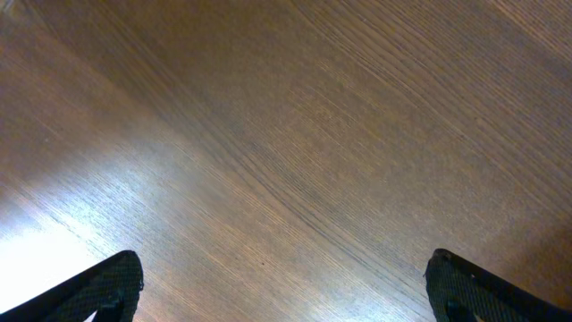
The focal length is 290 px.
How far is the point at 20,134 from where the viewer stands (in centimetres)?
34.9

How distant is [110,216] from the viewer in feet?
1.16

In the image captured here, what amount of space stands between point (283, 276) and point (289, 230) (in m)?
0.06

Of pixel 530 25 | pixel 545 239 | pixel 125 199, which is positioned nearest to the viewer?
pixel 530 25

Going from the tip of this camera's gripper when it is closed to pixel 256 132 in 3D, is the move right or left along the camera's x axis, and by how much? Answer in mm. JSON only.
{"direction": "left", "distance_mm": 31}

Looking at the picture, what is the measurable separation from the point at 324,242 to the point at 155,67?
0.865 feet

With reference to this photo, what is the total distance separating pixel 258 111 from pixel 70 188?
0.26 metres

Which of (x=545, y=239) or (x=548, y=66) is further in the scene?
(x=545, y=239)

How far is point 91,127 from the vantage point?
33.3 cm

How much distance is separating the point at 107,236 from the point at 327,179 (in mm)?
283

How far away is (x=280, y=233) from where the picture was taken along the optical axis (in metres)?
0.33

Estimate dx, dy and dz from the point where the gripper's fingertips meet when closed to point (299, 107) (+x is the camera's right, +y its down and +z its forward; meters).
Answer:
(0.013, -0.088, 0.199)

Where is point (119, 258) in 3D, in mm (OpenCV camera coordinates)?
(-49, 28, 84)

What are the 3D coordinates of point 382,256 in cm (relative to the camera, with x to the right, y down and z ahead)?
(10.3, 10.2, 31.3)

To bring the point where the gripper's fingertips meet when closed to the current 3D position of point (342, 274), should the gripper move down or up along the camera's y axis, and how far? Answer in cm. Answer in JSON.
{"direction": "down", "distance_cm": 9.2}

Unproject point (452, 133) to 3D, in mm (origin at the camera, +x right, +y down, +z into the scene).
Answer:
(159, -27, 278)

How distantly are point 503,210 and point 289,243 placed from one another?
22.1 centimetres

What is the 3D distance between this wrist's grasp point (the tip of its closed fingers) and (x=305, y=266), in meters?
0.25

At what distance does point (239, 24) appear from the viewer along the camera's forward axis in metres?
0.29

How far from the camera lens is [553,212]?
0.28m

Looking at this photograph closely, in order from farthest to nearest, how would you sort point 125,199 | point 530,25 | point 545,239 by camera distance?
1. point 125,199
2. point 545,239
3. point 530,25

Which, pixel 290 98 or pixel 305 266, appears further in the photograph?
pixel 305 266

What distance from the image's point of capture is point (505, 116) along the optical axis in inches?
10.58

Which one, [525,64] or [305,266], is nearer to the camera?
[525,64]

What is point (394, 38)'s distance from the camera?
0.27 meters

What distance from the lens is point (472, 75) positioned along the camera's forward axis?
266 millimetres

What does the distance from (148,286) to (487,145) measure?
1.371 ft
